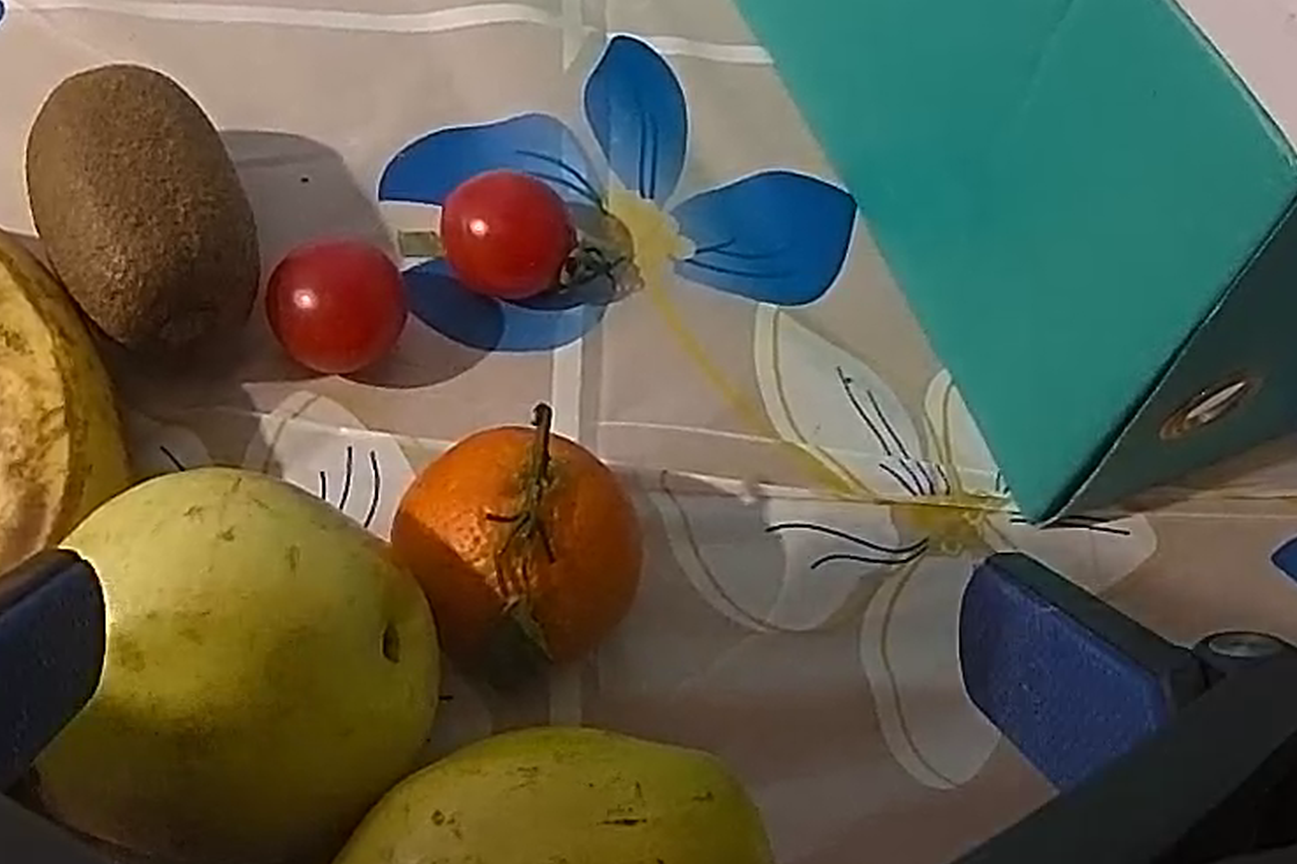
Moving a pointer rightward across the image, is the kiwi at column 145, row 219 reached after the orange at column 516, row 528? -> no
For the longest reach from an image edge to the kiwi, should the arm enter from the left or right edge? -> right
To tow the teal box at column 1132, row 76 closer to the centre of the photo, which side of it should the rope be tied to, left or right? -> left
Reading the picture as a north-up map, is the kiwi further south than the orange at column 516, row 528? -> no
